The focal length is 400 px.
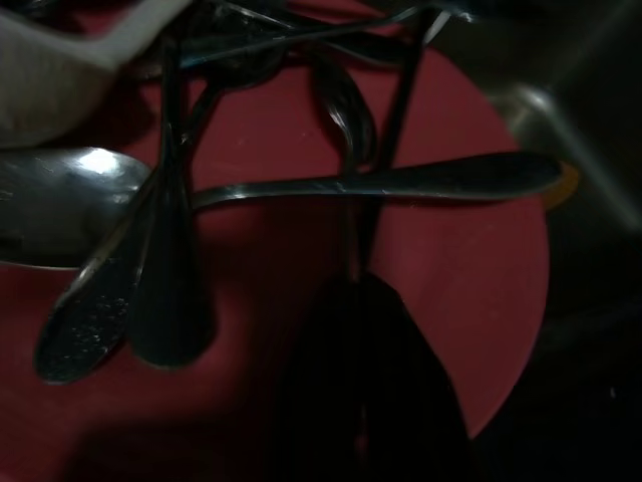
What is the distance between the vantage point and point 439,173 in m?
0.129

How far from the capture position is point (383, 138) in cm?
14.6

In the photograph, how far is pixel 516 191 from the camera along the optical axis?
0.430 feet

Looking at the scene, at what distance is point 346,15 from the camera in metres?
0.157

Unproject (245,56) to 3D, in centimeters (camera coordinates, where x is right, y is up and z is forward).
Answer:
(-2.8, 7.0, 14.4)

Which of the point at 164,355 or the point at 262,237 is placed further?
the point at 262,237

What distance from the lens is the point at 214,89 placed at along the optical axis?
14.4 centimetres

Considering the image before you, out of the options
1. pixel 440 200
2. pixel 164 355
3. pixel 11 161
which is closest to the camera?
pixel 164 355

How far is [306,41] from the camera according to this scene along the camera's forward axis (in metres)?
0.149

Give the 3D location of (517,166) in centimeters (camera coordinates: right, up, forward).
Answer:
(6.6, 2.8, 13.5)

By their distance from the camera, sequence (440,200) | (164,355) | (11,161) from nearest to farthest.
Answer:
(164,355)
(11,161)
(440,200)

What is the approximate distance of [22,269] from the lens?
0.113 m

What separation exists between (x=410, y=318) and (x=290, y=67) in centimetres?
11.1

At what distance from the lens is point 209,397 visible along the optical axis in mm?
102

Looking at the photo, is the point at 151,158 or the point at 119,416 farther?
the point at 151,158

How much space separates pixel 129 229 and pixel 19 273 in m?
0.036

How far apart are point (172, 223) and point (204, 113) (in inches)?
1.98

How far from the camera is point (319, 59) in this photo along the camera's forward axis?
0.487ft

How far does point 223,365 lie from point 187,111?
3.37 inches

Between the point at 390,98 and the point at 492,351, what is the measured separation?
9.9 centimetres

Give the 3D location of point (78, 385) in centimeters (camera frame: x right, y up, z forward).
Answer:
(-6.2, -3.4, 10.0)
